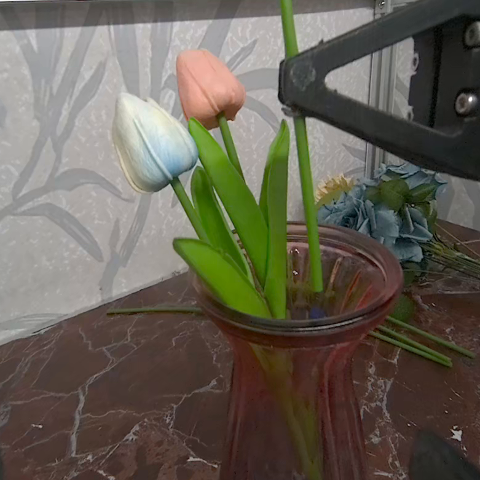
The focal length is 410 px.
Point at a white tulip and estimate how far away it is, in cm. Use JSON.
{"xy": [153, 150], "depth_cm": 18.0}
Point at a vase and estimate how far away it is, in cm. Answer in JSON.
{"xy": [294, 425], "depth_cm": 19.6}
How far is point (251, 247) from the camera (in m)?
0.22
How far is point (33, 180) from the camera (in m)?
0.54
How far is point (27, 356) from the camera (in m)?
0.50
